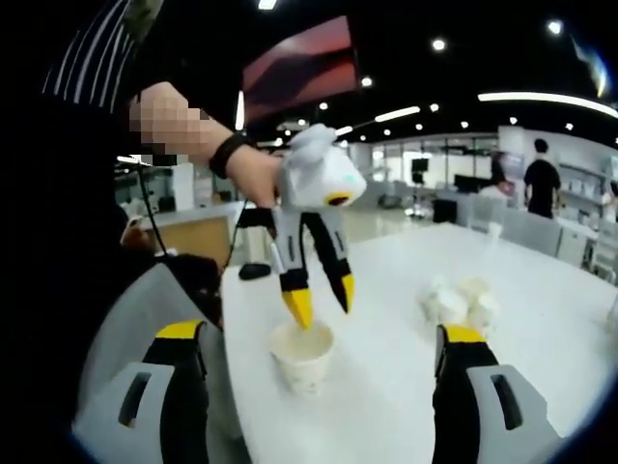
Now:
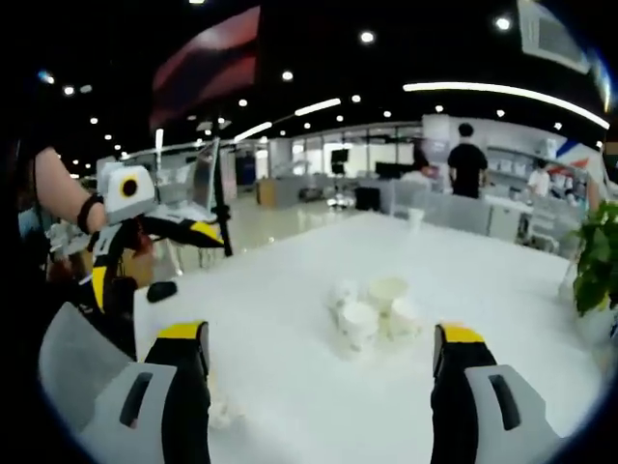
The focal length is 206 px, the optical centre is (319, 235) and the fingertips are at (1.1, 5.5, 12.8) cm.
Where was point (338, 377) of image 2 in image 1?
[425, 359]
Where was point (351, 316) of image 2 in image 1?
[448, 302]
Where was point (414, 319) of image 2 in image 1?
[495, 313]
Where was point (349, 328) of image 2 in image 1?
[441, 315]
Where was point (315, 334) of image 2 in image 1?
[405, 324]
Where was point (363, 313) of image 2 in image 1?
[457, 301]
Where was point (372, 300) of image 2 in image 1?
[461, 294]
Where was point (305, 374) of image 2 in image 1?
[397, 354]
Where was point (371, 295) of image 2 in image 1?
[461, 290]
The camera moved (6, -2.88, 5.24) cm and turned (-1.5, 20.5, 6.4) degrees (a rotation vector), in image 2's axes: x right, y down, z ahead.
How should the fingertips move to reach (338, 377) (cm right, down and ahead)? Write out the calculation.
Same point in image 1: (425, 359)
Lens distortion: noticeable, but triangulation still works here
Without the rotation = (425, 359) rotated by (1.5, -20.5, -6.4) degrees = (353, 331)
Shift in y = 331 - 377 = -46 px
Pixels from centre = 331 - 235 = 96 px
Depth = (focal length * move down - pixels from centre * move ahead) / shift = (206 * (-2.88) - 96 * 5.24) / (-46) = (-593.28 - 503.04) / (-46) = -1096.32 / (-46) = 23.8 cm
Right of the camera: about 2.6 cm
Down from the camera: about 20.0 cm
From the fingertips = (right, down, depth) - fingertips = (2.6, 20.0, 23.8) - (1.1, 5.5, 12.8) = (1.5, 14.5, 11.0) cm
Between the fingers? no
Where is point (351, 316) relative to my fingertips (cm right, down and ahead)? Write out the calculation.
Same point in image 1: (448, 302)
Lens distortion: too large to triangulate
Depth by eye: about 26.2 cm
Right of the camera: about 4.4 cm
Down from the camera: about 11.1 cm
From the fingertips = (right, down, depth) - fingertips = (4.4, 11.1, 26.2) - (1.1, 5.5, 12.8) = (3.3, 5.6, 13.4) cm
Between the fingers? no
